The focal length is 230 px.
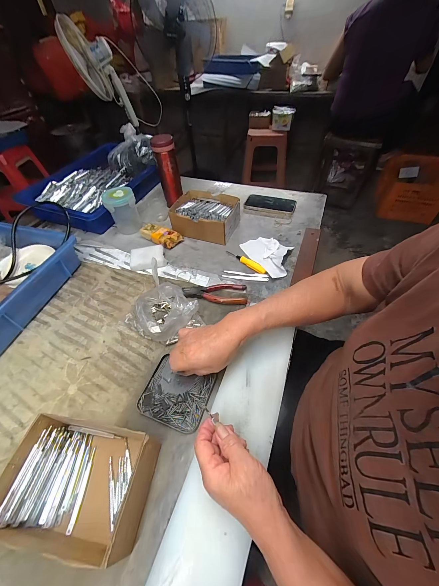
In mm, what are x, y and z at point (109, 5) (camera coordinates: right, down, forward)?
(-677, -1768, 1441)

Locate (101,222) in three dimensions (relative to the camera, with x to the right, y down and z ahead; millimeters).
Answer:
(-312, -187, 621)

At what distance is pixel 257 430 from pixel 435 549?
0.638ft

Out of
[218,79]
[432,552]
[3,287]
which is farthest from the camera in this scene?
[218,79]

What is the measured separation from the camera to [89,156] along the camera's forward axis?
821 millimetres

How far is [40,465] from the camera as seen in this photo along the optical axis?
0.290 metres

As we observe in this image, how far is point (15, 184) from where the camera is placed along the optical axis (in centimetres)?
156.9

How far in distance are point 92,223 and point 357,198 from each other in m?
1.635

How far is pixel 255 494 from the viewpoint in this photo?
219 mm

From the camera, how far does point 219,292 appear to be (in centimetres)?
49.9

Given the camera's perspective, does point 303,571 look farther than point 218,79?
No

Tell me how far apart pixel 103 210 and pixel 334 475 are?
2.216 ft

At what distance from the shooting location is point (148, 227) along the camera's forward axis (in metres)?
0.615

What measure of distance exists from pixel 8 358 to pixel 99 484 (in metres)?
0.288

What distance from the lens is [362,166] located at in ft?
5.572

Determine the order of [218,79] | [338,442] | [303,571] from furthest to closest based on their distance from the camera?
[218,79]
[338,442]
[303,571]

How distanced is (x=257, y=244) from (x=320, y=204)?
24.4 cm

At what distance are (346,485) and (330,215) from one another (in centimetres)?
162.6

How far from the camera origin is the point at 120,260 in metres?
0.583

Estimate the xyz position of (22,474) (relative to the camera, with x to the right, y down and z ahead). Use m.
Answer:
(-0.231, 0.212, 0.274)

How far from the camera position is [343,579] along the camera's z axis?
208 mm

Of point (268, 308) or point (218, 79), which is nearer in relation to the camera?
point (268, 308)
